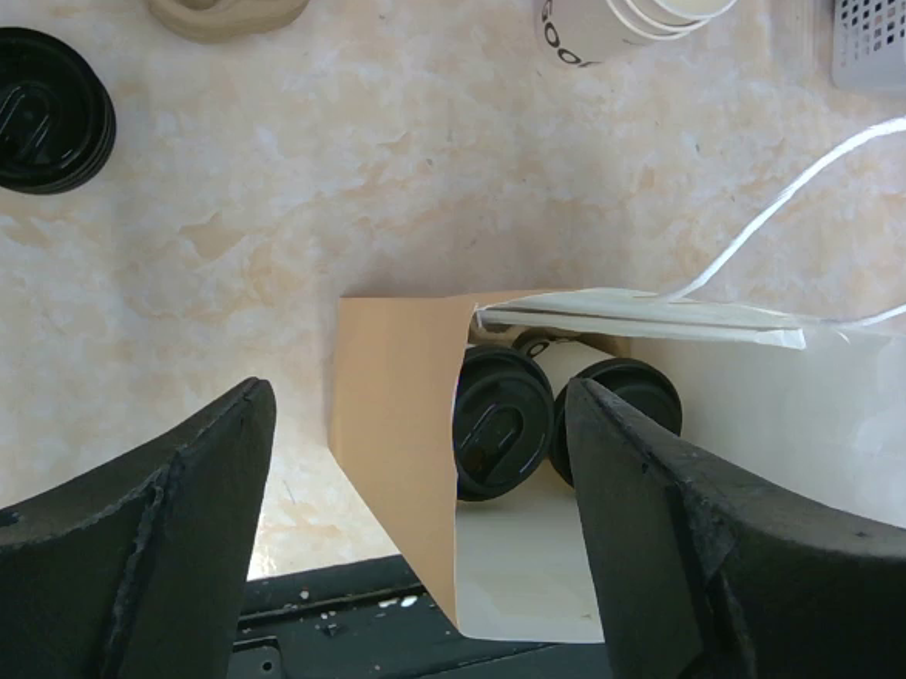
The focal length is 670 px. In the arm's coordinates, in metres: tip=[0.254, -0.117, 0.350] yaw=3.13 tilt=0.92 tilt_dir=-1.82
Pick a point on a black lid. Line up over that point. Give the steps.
Black lid: at (23, 119)
Going straight down, the gripper lands at: (277, 344)
Error right in the image ≈ -0.153 m
Error up in the image ≈ 0.135 m
Image right, in the arm's axes = (cos(yaw), sin(yaw)) = (cos(3.13), sin(3.13)) = (-1.000, 0.012)
Image up, in the arm's axes = (-sin(yaw), cos(yaw)) = (-0.012, -1.000)
Move = error right × image right + error up × image up = -0.153 × (-1.000, 0.012) + 0.135 × (-0.012, -1.000) = (0.151, -0.137) m
New position = tip + move = (0.254, -0.117) + (0.151, -0.137) = (0.405, -0.254) m
Distance to move = √(0.151² + (-0.137)²) = 0.204 m
Lined up to begin with (within 0.02 m)? 0.204 ≥ 0.02, so no
